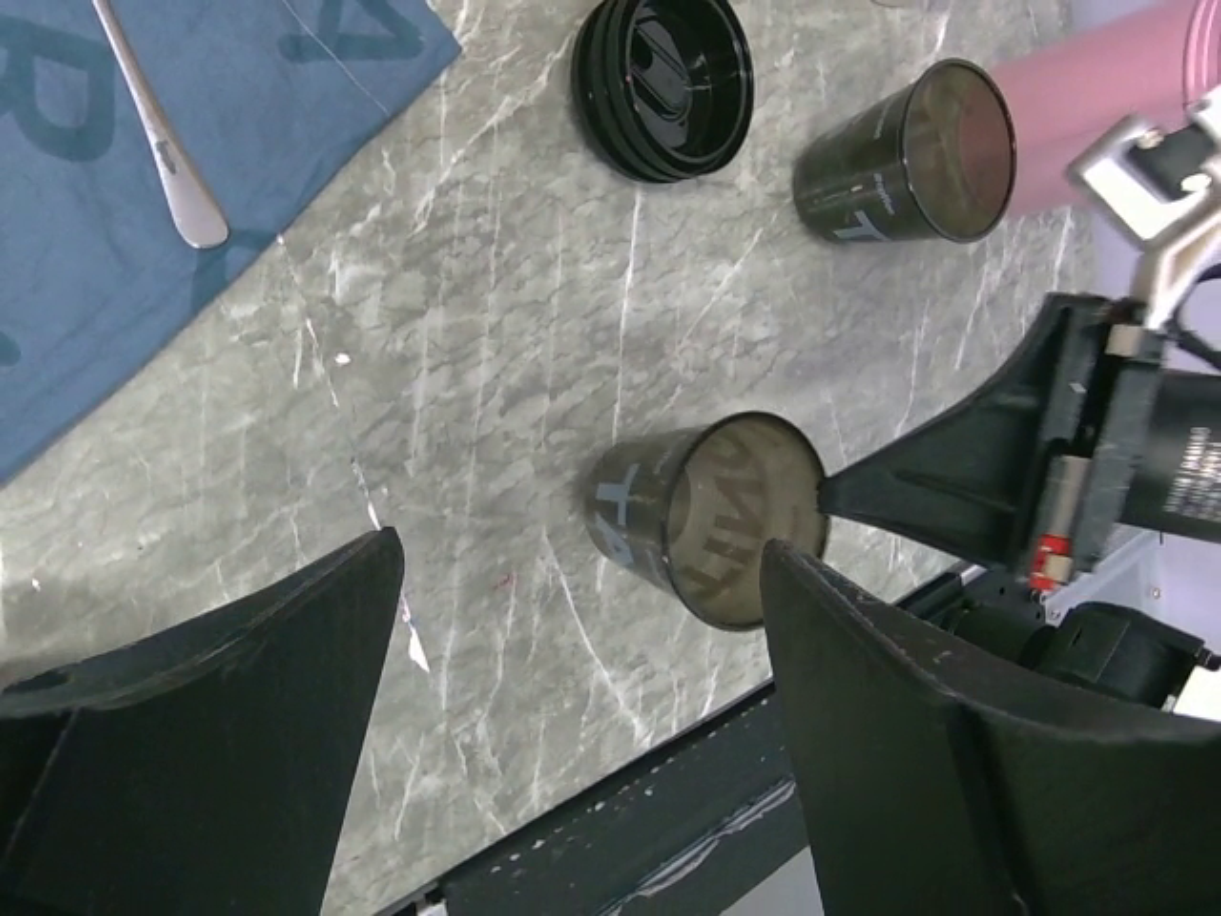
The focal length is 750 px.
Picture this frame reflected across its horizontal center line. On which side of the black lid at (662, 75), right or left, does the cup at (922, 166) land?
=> right
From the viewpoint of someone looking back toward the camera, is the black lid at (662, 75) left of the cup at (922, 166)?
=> no
